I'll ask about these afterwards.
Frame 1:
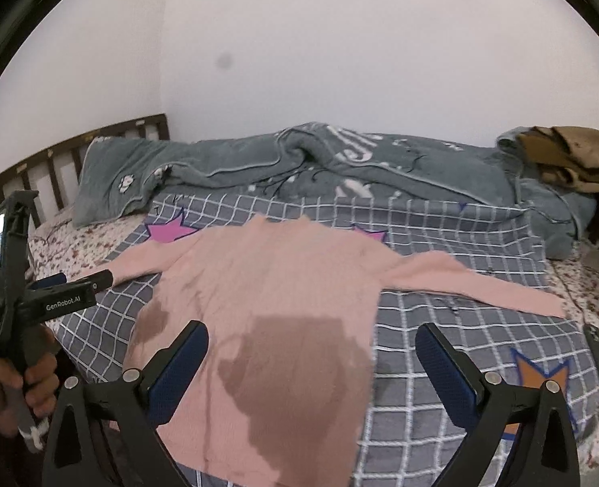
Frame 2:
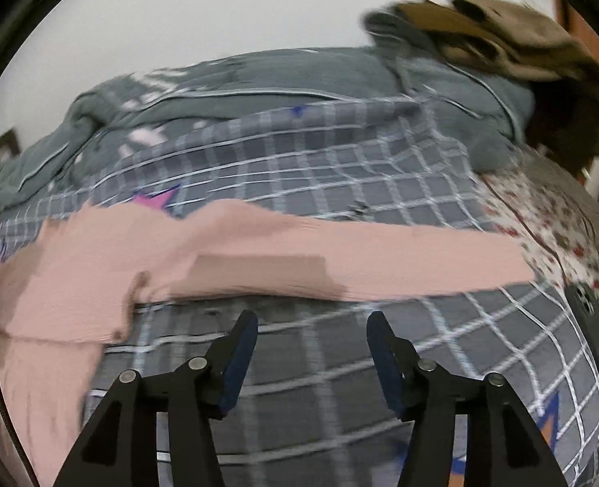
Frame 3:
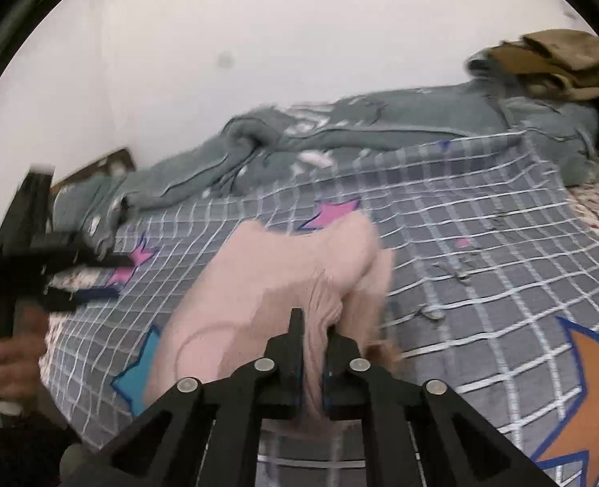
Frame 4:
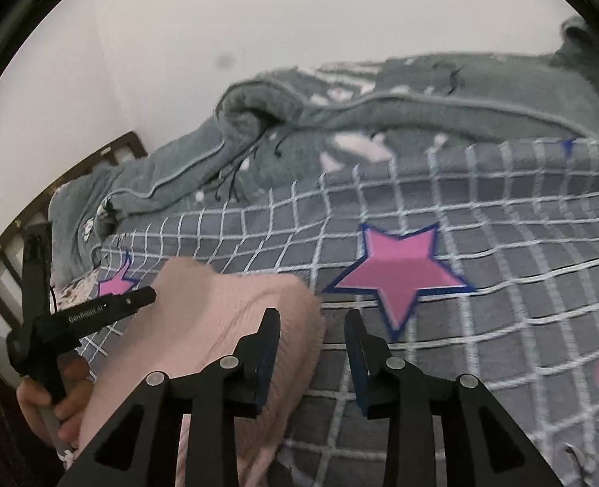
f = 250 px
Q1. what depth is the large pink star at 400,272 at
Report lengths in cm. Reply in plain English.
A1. The camera sees the large pink star at 400,272 at a depth of 19.6 centimeters.

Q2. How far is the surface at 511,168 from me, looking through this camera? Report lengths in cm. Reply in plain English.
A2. The surface at 511,168 sits 17.4 centimeters from the camera.

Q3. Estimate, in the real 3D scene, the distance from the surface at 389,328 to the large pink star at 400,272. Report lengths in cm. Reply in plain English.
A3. Measured in 3D, the distance from the surface at 389,328 to the large pink star at 400,272 is 5.2 centimeters.

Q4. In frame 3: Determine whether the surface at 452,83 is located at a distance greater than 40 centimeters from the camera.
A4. Yep

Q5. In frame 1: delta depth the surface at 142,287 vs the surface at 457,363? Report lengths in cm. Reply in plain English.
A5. The depth of the surface at 142,287 minus the depth of the surface at 457,363 comes out to 31.0 centimeters.

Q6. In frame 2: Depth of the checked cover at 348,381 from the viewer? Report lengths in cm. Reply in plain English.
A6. The estimated depth of the checked cover at 348,381 from the camera is 11.8 centimeters.

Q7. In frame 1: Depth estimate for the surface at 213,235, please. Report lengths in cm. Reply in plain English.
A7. The depth of the surface at 213,235 is 51.8 centimeters.

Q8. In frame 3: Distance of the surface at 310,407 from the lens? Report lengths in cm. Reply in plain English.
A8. The distance between the lens and the surface at 310,407 is 7.8 centimeters.

